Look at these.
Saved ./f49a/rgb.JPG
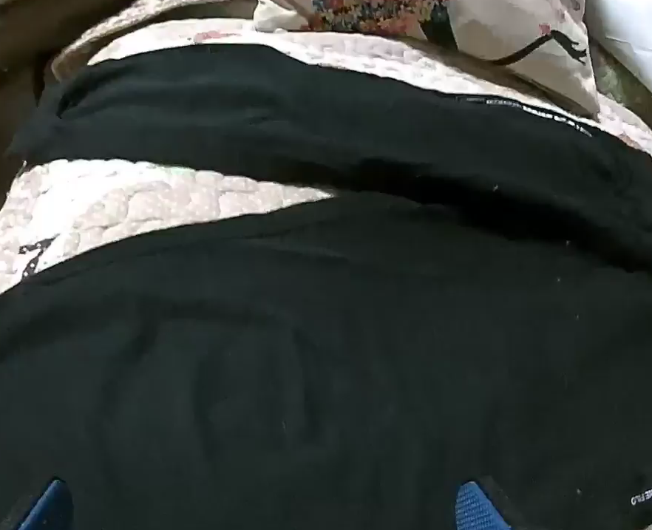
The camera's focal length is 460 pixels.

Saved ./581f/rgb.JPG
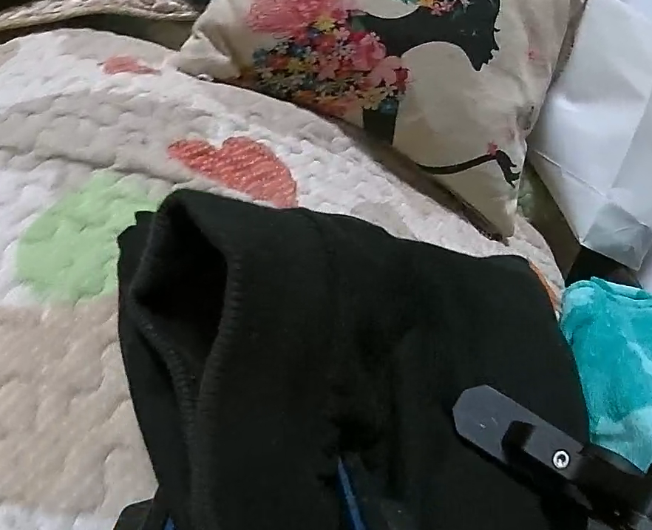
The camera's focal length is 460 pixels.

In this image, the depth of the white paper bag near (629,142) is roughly forty-seven centimetres.
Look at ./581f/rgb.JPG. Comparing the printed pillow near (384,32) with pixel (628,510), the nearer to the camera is pixel (628,510).
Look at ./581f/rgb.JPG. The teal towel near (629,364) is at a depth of thirty-five centimetres.
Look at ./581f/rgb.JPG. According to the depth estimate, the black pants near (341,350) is eleven centimetres from the camera.
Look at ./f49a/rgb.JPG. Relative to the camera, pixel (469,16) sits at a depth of thirty-eight centimetres.
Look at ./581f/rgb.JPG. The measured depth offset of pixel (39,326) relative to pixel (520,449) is three centimetres.
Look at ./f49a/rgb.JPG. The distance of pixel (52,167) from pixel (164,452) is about twenty-one centimetres.
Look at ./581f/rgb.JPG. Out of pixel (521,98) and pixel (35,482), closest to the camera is pixel (35,482).
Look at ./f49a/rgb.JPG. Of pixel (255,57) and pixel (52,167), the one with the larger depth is pixel (255,57).
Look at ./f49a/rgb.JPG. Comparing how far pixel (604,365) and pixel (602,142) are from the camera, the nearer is pixel (604,365).
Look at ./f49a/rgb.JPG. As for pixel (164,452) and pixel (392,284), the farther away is pixel (392,284).
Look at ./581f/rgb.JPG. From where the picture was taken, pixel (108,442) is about fourteen centimetres away.
